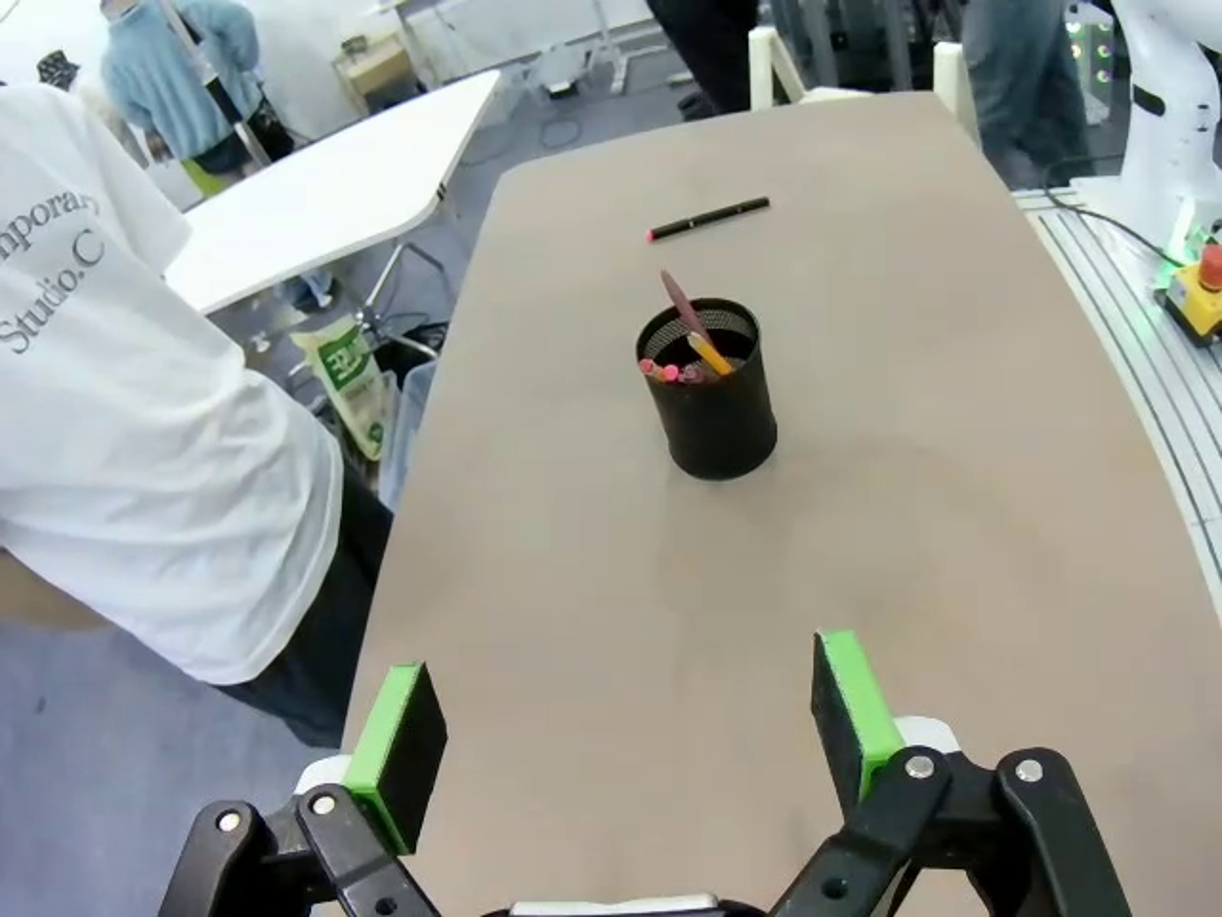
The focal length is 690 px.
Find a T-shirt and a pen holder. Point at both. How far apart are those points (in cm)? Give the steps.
T-shirt: at (172, 486), depth ≈ 54.1 cm
Pen holder: at (718, 421), depth ≈ 43.7 cm
Difference in the image plane ≈ 47.2 cm
Depth difference = 54.1 - 43.7 = 10.4 cm
Total distance = sqrt(difference in the image plane^2 + depth difference^2) = sqrt(47.2^2 + 10.4^2) = 48.3 cm
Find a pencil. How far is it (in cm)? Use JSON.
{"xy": [697, 342], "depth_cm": 40.3}
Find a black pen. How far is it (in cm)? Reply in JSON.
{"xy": [676, 228], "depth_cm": 68.3}
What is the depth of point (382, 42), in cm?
338.0
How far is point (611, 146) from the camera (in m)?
0.85
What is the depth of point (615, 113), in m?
2.94
